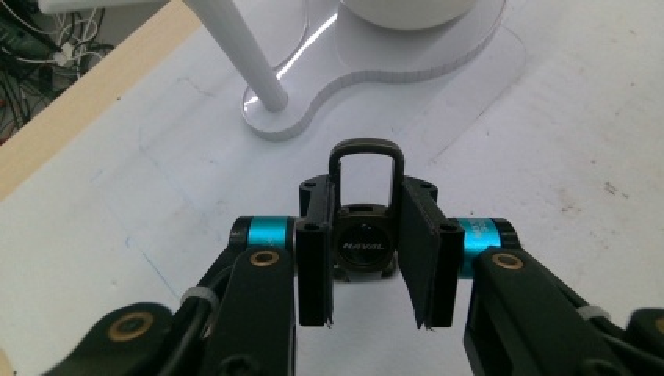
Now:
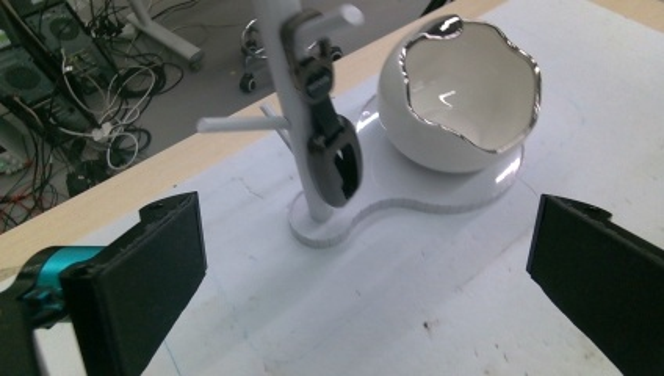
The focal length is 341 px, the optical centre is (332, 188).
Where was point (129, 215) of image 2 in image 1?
[80, 137]
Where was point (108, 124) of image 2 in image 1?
[68, 45]
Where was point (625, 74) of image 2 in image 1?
out of view
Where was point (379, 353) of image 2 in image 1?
hidden
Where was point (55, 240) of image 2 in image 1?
[17, 175]
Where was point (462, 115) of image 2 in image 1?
out of view
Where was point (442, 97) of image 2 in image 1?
out of view
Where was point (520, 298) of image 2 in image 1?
[498, 162]
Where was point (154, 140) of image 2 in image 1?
hidden
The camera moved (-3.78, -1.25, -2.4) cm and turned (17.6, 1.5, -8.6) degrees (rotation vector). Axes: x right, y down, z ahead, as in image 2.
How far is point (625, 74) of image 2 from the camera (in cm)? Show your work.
Match in image 1: out of view, so can't triangulate
Depth: about 39.6 cm
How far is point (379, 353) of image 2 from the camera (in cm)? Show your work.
Match in image 1: hidden, so can't triangulate
Depth: about 25.3 cm
